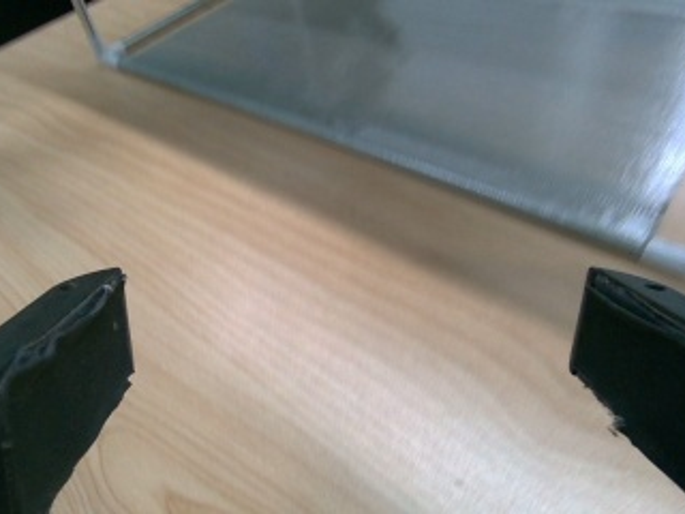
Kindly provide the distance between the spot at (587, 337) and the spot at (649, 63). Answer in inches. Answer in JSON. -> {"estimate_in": 12.3}
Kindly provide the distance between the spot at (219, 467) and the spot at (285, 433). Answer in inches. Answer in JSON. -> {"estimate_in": 1.1}
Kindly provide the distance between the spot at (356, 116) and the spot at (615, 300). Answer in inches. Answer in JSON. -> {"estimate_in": 10.2}
